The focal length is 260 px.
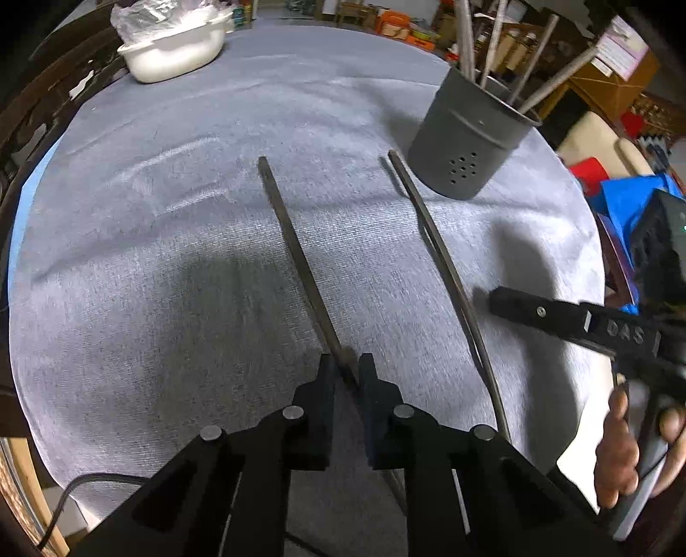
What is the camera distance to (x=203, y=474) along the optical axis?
4.9 cm

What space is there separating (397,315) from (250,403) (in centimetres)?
9.5

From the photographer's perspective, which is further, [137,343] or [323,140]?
[323,140]

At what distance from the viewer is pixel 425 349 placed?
148 millimetres

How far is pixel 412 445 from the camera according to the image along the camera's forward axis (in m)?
0.063

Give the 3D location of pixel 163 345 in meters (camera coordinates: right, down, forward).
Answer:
(-0.098, 0.027, 0.118)

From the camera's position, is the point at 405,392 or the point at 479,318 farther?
the point at 479,318

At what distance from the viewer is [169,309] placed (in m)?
0.126

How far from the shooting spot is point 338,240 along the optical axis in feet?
0.533

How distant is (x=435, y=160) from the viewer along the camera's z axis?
0.182 metres

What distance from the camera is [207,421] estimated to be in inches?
4.27

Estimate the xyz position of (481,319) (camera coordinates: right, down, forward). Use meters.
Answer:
(0.096, 0.017, 0.163)

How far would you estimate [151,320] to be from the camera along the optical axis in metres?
0.121

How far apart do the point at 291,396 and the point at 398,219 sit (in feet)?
0.444

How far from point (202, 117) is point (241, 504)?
290 mm

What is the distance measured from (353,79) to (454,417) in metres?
0.384

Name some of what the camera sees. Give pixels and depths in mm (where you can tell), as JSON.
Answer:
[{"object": "round table", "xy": [150, 257], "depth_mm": 133}, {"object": "white tub", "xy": [172, 56]}, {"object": "grey perforated utensil holder", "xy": [463, 142], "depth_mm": 153}]

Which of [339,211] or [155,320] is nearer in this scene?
[155,320]
